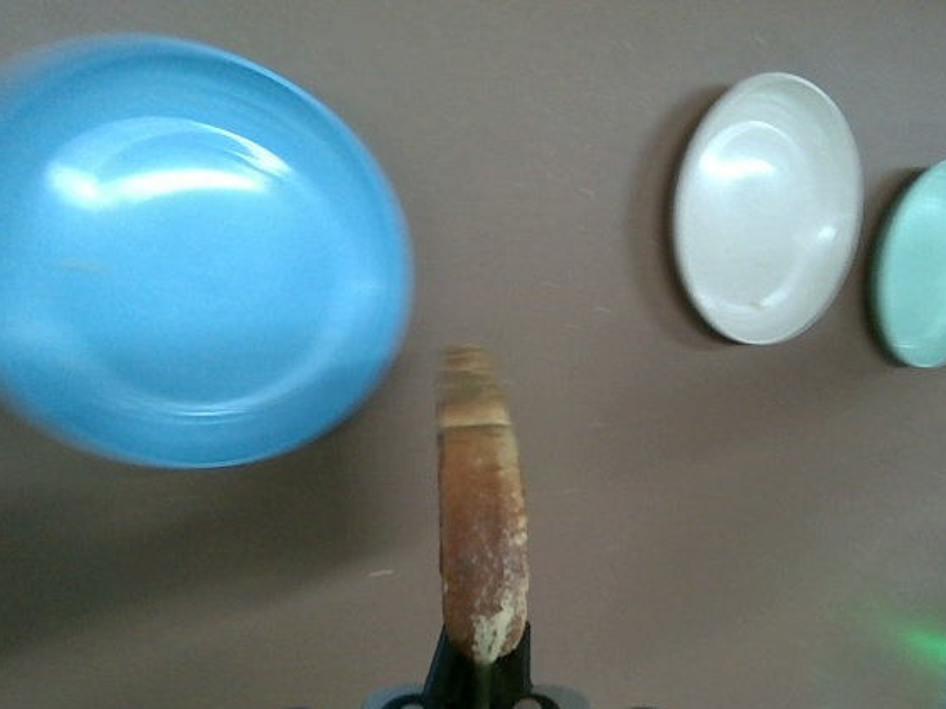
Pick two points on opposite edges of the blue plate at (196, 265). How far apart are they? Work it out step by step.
Actual span ≈ 20.6 cm
Opposite edges: (196, 44), (196, 465)
Span in pixels = 465 − 44 = 421 px
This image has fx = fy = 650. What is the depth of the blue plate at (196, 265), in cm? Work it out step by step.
Depth = focal length × actual span / span in pixels = 650 × 20.6 / 421 = 31.8 cm
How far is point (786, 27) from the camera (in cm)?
50.3
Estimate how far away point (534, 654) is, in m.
0.516
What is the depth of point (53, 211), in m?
0.298
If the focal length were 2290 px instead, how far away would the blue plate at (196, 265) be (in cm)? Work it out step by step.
Depth = focal length × actual span / span in pixels = 2290 × 20.6 / 421 = 112.1 cm
